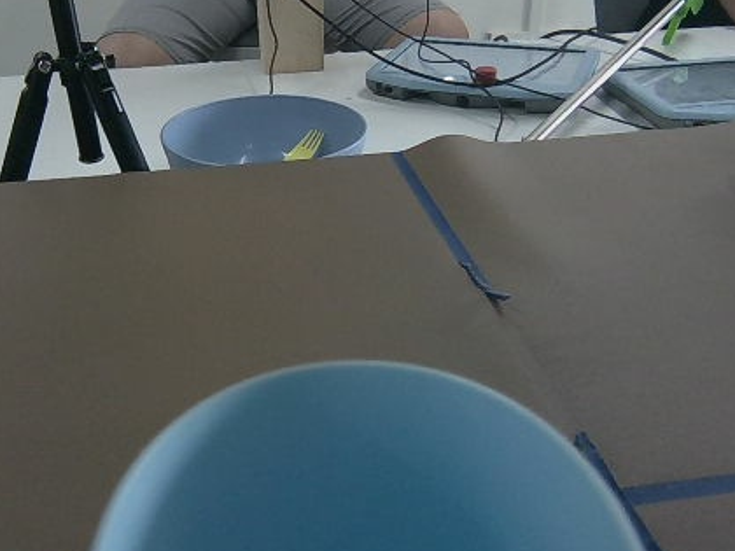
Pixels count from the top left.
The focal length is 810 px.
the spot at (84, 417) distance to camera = 40 cm
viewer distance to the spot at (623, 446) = 39 cm
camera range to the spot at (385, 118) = 106 cm
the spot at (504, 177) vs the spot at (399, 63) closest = the spot at (504, 177)
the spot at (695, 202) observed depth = 61 cm
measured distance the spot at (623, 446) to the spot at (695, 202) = 29 cm
